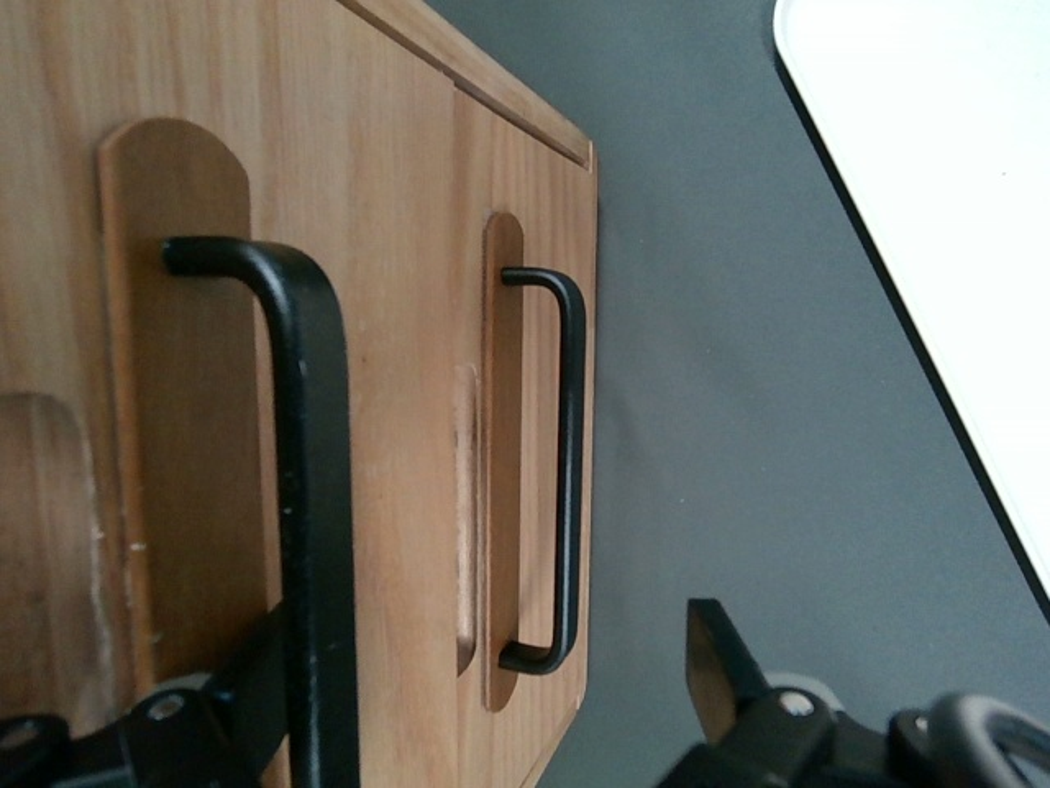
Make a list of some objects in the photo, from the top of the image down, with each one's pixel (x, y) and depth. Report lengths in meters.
- white panel: [934, 115], 0.295 m
- wooden cabinet: [371, 140], 0.176 m

